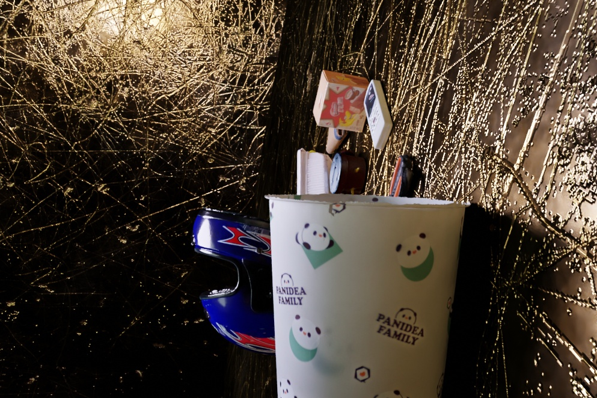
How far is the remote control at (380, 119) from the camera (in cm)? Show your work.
Edges: (369, 81), (385, 146)
Physical span across the line of sight ≈ 11.9 cm
Apparent span = √((385 - 369)² + (146 - 81)²) = 67 px
Focal length ≈ 550 px
Depth = focal length · physical span / apparent span = 550 · 11.9 / 67 = 97.7 cm
